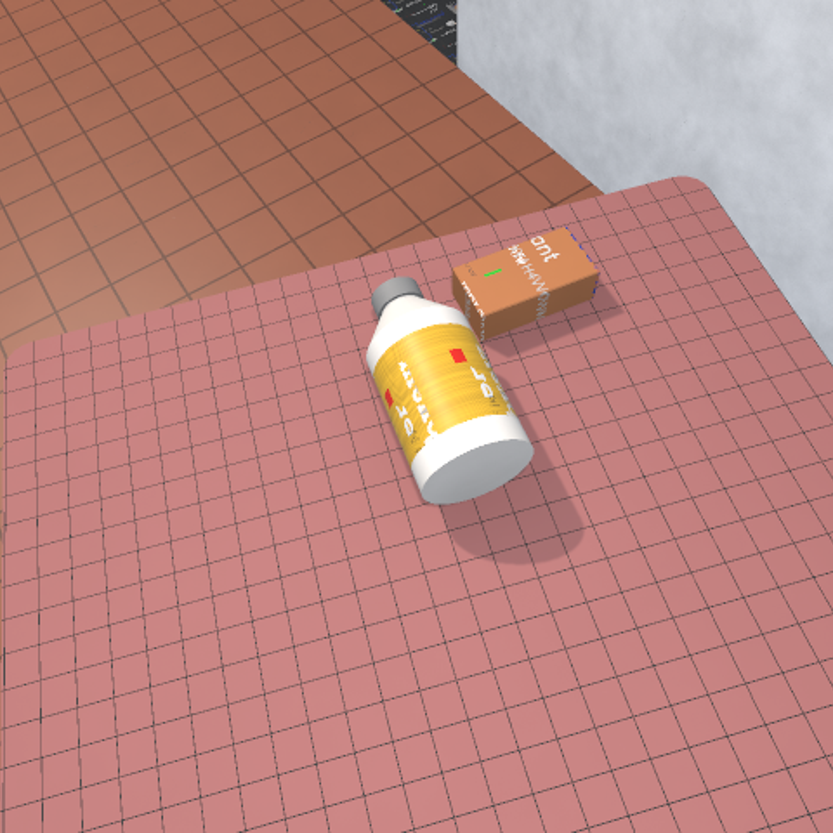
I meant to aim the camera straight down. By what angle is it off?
About 29 deg

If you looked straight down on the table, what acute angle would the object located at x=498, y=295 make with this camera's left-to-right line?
About 23 deg

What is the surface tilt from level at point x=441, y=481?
About 90 deg

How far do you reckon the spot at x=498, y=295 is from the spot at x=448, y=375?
About 9 cm

